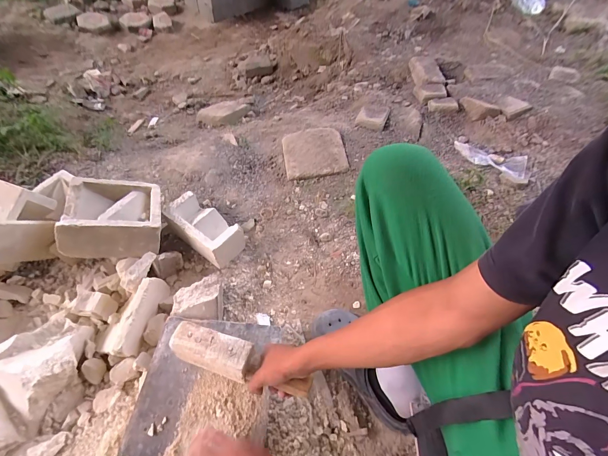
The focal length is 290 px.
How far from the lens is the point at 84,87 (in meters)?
1.491

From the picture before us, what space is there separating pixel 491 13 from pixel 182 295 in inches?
85.29

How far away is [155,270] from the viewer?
2.370 ft

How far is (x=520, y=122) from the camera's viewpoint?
108.8cm

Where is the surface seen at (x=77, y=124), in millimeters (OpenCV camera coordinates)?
(-1062, -488, 1368)

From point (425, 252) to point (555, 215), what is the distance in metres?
0.150

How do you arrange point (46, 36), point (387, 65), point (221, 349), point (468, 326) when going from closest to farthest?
point (468, 326), point (221, 349), point (387, 65), point (46, 36)

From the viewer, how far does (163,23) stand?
5.981 feet

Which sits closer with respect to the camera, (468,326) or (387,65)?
(468,326)

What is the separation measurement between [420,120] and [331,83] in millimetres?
524

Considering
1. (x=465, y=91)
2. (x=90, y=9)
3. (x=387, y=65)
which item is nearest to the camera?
(x=465, y=91)

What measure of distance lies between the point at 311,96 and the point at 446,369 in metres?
1.446

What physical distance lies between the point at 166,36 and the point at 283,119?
3.883ft

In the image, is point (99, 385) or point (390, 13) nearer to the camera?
point (99, 385)

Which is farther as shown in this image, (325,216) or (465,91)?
(465,91)

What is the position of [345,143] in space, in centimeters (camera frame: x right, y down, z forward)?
(14.0, -28.9, 98.9)

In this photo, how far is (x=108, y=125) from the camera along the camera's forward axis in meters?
1.360

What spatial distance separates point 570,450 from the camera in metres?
0.218

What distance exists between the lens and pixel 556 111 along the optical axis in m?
1.080

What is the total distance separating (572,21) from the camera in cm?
152.2

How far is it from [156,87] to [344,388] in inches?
68.52

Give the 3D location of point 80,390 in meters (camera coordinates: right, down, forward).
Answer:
(-0.460, 0.334, 0.600)

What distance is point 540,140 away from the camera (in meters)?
1.038
